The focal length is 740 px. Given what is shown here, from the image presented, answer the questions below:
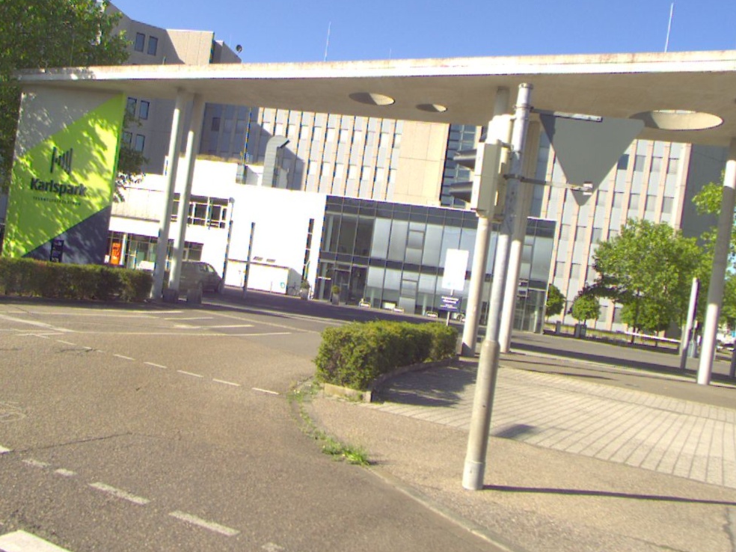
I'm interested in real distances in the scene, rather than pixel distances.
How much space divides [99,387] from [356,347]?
3.82 m

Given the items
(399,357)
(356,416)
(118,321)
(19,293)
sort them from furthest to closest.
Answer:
(19,293) > (118,321) > (399,357) > (356,416)

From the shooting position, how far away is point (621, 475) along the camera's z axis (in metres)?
8.03

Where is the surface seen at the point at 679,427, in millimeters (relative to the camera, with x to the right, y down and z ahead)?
(5587, 2652, 14240)

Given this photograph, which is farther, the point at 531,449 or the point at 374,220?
the point at 374,220

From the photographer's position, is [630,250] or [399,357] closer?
[399,357]

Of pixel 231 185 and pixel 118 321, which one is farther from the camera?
pixel 231 185

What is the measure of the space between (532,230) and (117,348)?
149ft

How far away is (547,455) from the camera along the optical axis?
8.48m

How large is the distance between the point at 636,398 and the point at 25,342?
1397cm

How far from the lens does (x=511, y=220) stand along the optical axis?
639 centimetres

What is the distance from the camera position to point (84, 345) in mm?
12297

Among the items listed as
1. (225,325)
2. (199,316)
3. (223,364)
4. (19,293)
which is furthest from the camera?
(199,316)

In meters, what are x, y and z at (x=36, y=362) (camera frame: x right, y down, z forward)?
(-4.62, 1.16, 9.79)

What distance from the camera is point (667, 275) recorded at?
2306 inches

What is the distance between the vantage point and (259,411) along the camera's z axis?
8.78 metres

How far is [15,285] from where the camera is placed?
64.9ft

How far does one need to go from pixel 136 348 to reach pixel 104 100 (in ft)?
63.1

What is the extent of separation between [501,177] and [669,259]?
2348 inches

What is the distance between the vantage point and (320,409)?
9.53 m

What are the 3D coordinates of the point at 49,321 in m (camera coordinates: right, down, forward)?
(-7.20, 1.00, 15.95)

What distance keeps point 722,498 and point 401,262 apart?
161ft

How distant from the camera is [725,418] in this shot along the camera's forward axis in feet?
56.3
